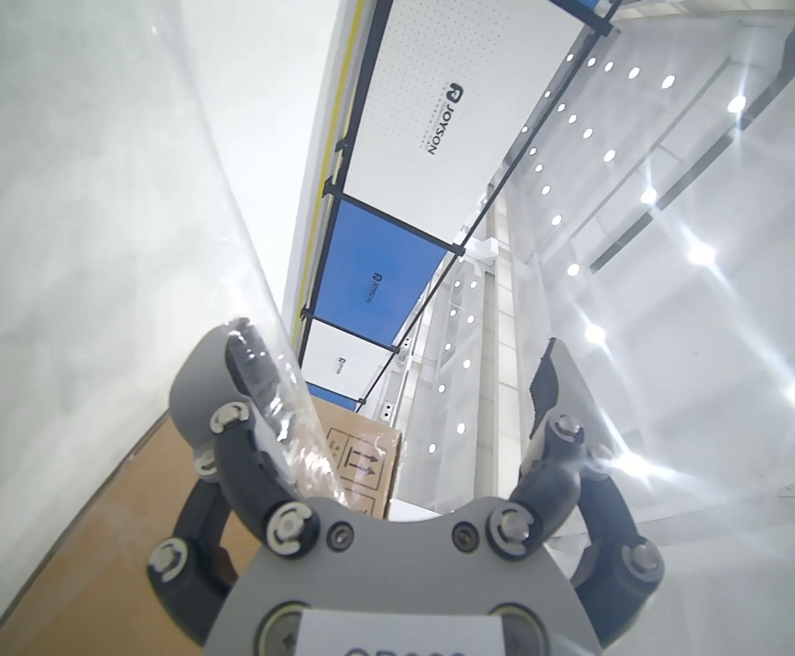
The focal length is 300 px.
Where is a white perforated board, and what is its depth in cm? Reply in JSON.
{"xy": [500, 51], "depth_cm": 146.6}
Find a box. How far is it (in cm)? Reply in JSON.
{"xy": [109, 602], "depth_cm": 12.3}
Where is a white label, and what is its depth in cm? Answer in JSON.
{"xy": [470, 638], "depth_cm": 4.9}
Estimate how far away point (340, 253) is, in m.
2.58
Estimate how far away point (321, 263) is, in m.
2.70
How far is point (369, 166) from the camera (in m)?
2.04
